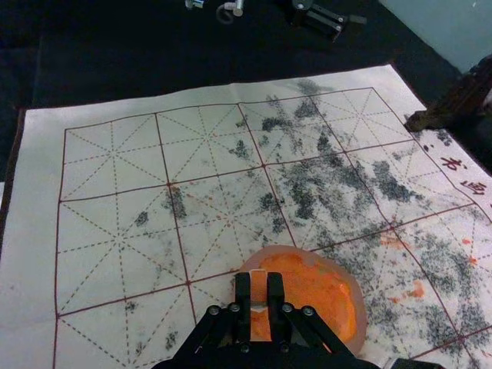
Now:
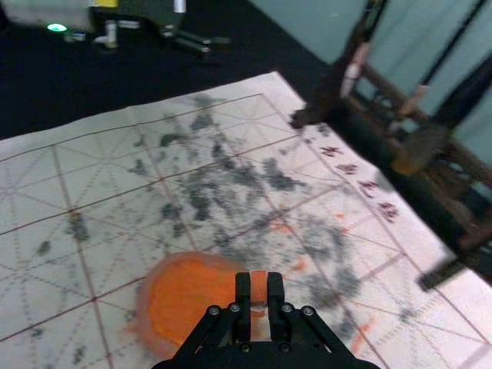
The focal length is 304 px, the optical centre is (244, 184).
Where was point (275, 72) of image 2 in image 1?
[389, 66]
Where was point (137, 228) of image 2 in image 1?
[235, 215]
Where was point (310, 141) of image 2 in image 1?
[428, 149]
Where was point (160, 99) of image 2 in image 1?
[264, 80]
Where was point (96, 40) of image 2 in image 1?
[224, 6]
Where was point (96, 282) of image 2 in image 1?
[191, 265]
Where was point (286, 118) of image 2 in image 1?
[401, 119]
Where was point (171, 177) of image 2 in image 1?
[272, 165]
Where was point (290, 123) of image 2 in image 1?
[404, 124]
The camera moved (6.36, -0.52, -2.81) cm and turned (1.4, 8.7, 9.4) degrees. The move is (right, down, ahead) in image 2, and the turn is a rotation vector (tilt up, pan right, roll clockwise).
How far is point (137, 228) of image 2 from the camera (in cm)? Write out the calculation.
In image 1: (235, 215)
Lens distortion: small
Without the rotation = (235, 215) rotated by (-1.4, -8.7, -9.4) degrees = (194, 228)
Disparity in x = 194 - 137 = 57 px
Pixels from centre = 194 - 244 = -50 px
Depth = (focal length × move right - pixels from centre × move ahead) / disparity = (304 × 6.36 - (-50) × (-2.81)) / 57 = (1933.44 - 140.5) / 57 = 1792.94 / 57 = 31.5 cm
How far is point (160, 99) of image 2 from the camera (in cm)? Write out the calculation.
In image 1: (264, 80)
Lens distortion: small
Without the rotation = (264, 80) rotated by (-1.4, -8.7, -9.4) degrees = (201, 90)
Disparity in x = 201 - 160 = 41 px
Pixels from centre = 201 - 244 = -43 px
Depth = (focal length × move right - pixels from centre × move ahead) / disparity = (304 × 6.36 - (-43) × (-2.81)) / 41 = (1933.44 - 120.83) / 41 = 1812.61 / 41 = 44.2 cm
